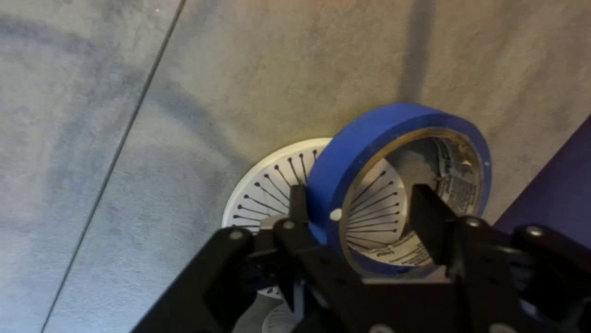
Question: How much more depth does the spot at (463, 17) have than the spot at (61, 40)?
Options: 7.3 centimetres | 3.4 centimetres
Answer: 3.4 centimetres

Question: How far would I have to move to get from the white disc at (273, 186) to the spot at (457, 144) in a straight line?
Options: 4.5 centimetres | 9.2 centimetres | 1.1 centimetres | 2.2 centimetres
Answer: 9.2 centimetres

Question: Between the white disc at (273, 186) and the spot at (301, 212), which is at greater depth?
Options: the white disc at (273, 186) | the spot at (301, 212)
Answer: the white disc at (273, 186)

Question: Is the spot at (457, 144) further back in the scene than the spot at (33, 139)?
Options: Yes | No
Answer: Yes

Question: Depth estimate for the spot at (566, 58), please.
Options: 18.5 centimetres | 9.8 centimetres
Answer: 18.5 centimetres

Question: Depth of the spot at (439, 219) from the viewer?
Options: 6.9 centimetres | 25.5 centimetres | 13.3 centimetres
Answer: 13.3 centimetres

